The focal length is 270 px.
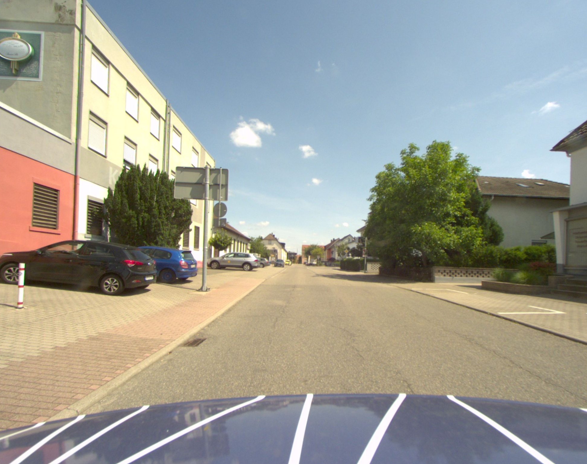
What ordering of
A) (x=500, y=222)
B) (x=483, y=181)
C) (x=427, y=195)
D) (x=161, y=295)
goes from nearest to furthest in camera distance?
(x=161, y=295) < (x=427, y=195) < (x=500, y=222) < (x=483, y=181)

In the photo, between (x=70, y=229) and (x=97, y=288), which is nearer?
(x=97, y=288)

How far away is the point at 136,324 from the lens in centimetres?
615

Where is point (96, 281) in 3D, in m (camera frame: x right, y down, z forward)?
(-5.49, 1.42, 7.98)

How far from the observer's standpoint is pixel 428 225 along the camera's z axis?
56.0 feet

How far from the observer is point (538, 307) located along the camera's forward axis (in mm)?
7935

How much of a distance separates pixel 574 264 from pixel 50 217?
22686mm

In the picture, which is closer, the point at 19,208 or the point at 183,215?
the point at 19,208

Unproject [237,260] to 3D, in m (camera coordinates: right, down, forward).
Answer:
(-4.82, 2.59, 24.48)

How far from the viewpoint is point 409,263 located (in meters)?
20.6

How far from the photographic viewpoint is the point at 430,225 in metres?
17.0

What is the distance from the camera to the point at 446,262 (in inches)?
653

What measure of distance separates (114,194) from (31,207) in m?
4.23

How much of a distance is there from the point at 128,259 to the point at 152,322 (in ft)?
9.88

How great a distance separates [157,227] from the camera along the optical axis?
13.1m

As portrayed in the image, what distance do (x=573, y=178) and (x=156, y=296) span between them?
19.9 meters

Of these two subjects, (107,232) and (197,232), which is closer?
(107,232)

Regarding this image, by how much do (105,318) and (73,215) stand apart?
7.48 m

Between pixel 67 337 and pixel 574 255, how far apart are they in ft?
62.1

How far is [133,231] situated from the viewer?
507 inches

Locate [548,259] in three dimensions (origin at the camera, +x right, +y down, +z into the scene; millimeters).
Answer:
(16622, 1827, 16613)

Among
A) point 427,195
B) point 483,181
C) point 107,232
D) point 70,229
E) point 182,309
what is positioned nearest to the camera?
point 182,309

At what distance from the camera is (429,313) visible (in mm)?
7622
